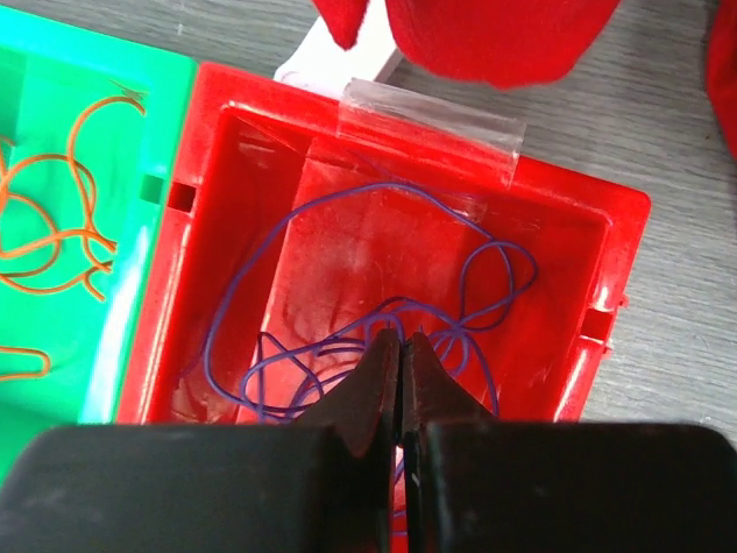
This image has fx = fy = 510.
[INFO] lens-to-point at (x=647, y=100) distance: 18.7 cm
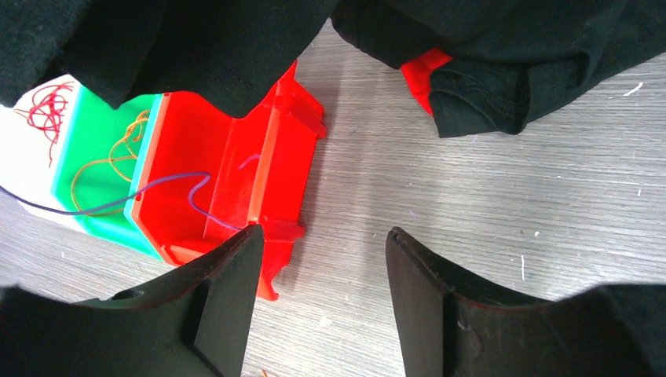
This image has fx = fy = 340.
[INFO] lens-to-point at (x=337, y=244) distance: 28.4 cm
